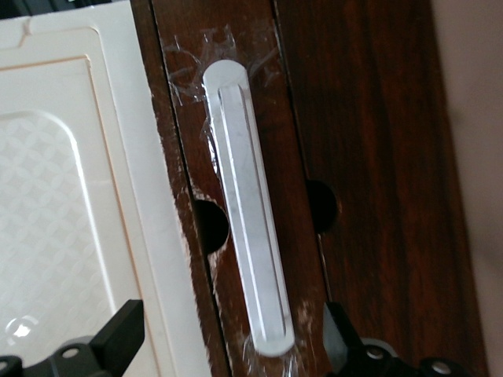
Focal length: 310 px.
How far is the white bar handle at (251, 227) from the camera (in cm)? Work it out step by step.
Real size: about 21.3 cm
Edges: (221, 61), (275, 356)
Size in the image = sqrt((275 - 221)^2 + (356 - 61)^2) = 300 px
Depth = focal length * real size / size in the image = 310 * 21.3 / 300 = 22.0 cm
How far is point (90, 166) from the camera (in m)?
0.223
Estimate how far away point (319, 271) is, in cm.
22.4
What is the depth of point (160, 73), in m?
0.207
